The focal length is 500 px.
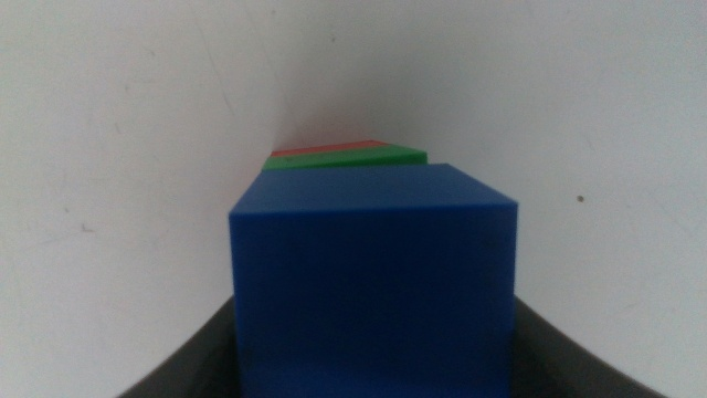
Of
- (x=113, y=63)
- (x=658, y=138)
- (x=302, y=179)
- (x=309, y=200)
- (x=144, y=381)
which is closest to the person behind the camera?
(x=144, y=381)

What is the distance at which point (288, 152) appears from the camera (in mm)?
228

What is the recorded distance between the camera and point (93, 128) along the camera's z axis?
235mm

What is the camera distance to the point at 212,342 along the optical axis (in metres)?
0.091

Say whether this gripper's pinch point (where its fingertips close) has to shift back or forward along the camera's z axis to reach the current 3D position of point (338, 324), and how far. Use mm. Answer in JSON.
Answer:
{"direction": "back", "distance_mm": 22}

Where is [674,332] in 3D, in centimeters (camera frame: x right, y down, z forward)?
(17.1, 7.1, 27.3)

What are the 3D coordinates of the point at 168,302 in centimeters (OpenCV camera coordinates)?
(-9.5, 5.1, 25.1)

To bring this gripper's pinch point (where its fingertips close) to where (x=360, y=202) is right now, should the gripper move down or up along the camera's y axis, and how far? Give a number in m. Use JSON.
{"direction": "up", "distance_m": 0.028}

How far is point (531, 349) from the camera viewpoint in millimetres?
87

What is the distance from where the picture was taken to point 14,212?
0.239 metres

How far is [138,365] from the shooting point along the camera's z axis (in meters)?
0.256

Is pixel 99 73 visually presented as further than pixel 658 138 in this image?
No

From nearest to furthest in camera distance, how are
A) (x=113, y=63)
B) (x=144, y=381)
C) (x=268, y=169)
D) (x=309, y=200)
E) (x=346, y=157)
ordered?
(x=144, y=381)
(x=309, y=200)
(x=268, y=169)
(x=346, y=157)
(x=113, y=63)

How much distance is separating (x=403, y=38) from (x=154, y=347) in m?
0.198

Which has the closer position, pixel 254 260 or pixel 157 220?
pixel 254 260

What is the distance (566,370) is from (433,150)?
17.7 centimetres

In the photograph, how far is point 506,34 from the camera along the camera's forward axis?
0.793 ft

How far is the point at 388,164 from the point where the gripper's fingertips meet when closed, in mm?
83

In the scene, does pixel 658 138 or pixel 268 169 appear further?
pixel 658 138

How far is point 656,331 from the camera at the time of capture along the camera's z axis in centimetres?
27.2

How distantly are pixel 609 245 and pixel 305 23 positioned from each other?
0.625ft

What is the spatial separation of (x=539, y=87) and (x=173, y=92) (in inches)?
6.91

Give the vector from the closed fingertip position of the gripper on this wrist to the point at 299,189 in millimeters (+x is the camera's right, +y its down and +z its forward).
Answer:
(-18, -31, 0)

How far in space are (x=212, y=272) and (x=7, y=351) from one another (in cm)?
11.0

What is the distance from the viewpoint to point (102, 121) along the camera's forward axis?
0.234 metres

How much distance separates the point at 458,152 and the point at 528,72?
0.167ft

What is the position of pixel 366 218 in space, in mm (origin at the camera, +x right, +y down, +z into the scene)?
(1, 3, 94)
